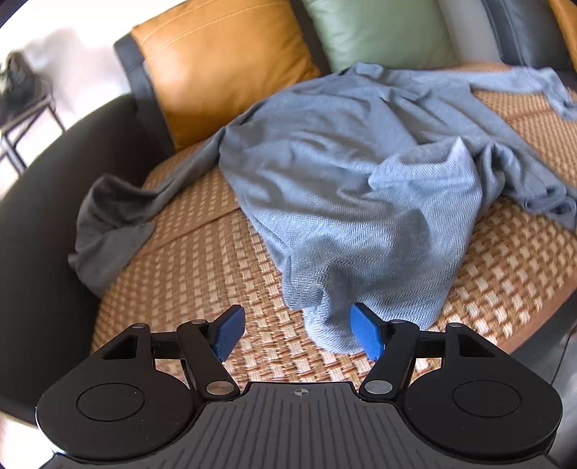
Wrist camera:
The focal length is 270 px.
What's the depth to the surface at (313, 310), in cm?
16.7 cm
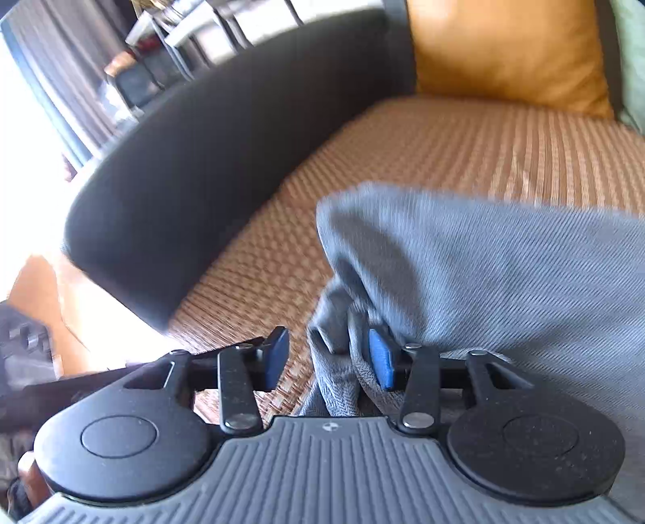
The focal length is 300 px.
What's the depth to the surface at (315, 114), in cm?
51.8 cm
